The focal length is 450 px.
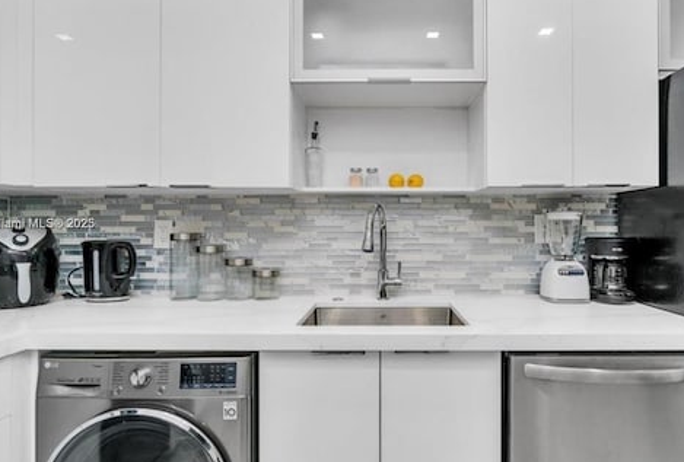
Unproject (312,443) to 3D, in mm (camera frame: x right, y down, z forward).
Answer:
(-82, 624, 1345)

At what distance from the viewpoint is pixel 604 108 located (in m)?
1.61

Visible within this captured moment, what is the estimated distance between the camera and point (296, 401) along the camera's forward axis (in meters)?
1.35

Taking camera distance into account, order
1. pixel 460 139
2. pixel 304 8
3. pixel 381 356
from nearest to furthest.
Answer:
pixel 381 356 < pixel 304 8 < pixel 460 139

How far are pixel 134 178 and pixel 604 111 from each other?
176cm

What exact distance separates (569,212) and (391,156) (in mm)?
795

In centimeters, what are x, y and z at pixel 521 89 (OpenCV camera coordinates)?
(66, -52, 162)

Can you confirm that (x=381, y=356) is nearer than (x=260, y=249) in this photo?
Yes

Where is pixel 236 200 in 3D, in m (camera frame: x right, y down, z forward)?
(-0.46, -0.14, 2.05)

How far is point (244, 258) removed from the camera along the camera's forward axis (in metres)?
1.95

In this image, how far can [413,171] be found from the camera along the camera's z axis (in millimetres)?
2015

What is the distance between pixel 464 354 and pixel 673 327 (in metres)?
0.65

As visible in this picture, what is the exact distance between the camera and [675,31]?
5.40ft

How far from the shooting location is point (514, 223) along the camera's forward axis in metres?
1.98

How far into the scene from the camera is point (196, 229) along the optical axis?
2.06m

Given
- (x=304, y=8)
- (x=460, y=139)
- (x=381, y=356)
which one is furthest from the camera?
(x=460, y=139)

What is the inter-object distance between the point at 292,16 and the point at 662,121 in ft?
4.72

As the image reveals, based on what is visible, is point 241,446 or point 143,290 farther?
point 143,290

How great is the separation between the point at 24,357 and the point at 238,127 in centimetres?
98

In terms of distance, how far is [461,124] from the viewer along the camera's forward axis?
199 cm

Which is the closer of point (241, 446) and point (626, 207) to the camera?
point (241, 446)

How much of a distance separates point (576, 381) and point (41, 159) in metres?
1.98

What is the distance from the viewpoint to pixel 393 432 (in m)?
1.33
